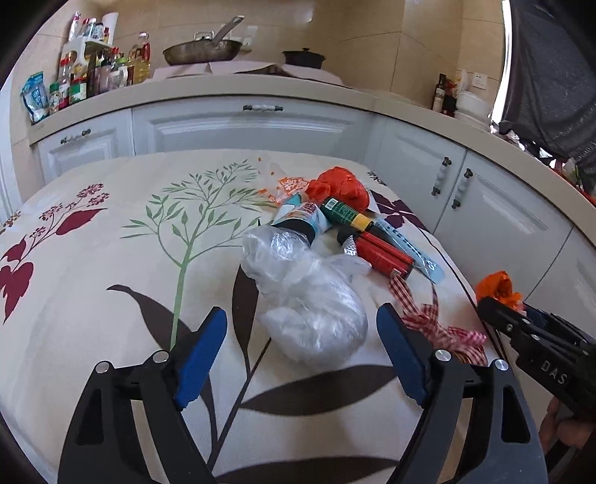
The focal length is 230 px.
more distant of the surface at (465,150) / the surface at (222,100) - The surface at (222,100).
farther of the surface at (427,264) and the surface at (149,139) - The surface at (149,139).
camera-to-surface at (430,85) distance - 29.2 inches.
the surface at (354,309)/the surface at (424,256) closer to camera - The surface at (354,309).
